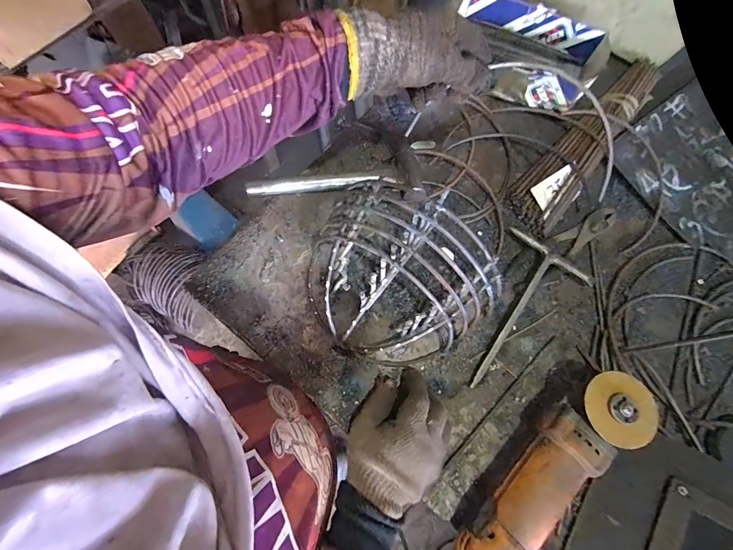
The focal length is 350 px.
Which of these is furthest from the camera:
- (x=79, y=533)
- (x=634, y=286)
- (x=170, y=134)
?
(x=634, y=286)

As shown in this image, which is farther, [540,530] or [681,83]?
[681,83]

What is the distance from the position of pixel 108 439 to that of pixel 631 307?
1.915ft

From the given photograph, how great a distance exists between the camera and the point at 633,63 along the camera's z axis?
595mm

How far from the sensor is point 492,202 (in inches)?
20.65

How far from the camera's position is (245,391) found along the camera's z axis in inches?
12.37

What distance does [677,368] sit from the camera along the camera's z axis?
463mm

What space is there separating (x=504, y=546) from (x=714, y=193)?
0.594 meters

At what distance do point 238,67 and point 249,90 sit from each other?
0.68 inches

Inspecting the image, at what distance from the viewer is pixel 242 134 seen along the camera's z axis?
308 mm

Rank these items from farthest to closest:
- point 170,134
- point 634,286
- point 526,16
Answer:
point 526,16 > point 634,286 > point 170,134

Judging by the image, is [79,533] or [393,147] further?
[393,147]

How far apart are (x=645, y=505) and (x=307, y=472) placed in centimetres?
37.2

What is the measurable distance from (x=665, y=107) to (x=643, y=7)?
0.514ft

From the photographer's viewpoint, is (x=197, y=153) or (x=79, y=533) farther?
(x=197, y=153)

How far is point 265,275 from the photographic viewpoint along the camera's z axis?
45.9cm

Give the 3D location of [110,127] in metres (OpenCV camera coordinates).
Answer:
(-0.172, -0.099, 0.234)

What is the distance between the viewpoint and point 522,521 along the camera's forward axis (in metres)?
0.339

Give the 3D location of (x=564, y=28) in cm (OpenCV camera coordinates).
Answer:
(32.5, -40.4, 57.1)

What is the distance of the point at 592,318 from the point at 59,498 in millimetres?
554

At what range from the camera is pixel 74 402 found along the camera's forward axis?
0.163 m

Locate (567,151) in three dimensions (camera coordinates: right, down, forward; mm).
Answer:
(301, -185, 523)

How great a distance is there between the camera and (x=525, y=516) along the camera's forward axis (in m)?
0.344
